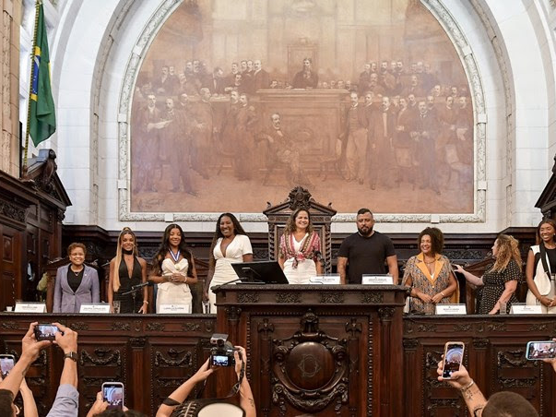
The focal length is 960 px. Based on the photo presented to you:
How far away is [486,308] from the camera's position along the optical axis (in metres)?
9.82

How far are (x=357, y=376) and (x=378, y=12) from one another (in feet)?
34.2

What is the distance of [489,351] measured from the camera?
29.5 ft

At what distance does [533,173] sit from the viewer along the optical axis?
52.9 feet

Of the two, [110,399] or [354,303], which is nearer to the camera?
[110,399]

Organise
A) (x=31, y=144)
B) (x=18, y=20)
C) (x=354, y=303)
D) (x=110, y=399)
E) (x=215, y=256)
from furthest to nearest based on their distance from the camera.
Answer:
1. (x=31, y=144)
2. (x=18, y=20)
3. (x=215, y=256)
4. (x=354, y=303)
5. (x=110, y=399)

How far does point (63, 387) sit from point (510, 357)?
5608 millimetres

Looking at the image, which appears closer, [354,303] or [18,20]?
[354,303]

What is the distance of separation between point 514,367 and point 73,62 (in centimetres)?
1031

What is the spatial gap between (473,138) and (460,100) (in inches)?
28.8

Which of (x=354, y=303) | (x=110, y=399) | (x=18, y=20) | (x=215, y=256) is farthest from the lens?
(x=18, y=20)

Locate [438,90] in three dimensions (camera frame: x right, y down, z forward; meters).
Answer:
(2.84, -2.08, 17.01)

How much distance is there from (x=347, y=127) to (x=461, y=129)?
205cm

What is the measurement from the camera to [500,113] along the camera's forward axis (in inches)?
672

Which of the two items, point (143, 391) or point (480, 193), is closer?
point (143, 391)

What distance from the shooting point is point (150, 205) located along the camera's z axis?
16764 mm

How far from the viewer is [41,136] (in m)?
13.6

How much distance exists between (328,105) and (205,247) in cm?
330

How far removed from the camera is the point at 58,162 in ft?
53.4

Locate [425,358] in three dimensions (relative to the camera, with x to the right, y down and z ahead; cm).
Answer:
(135, 137, 880)

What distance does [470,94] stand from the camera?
56.2ft

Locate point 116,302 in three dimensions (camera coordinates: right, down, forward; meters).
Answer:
(-1.55, 0.90, 9.35)

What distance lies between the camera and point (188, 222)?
16603mm
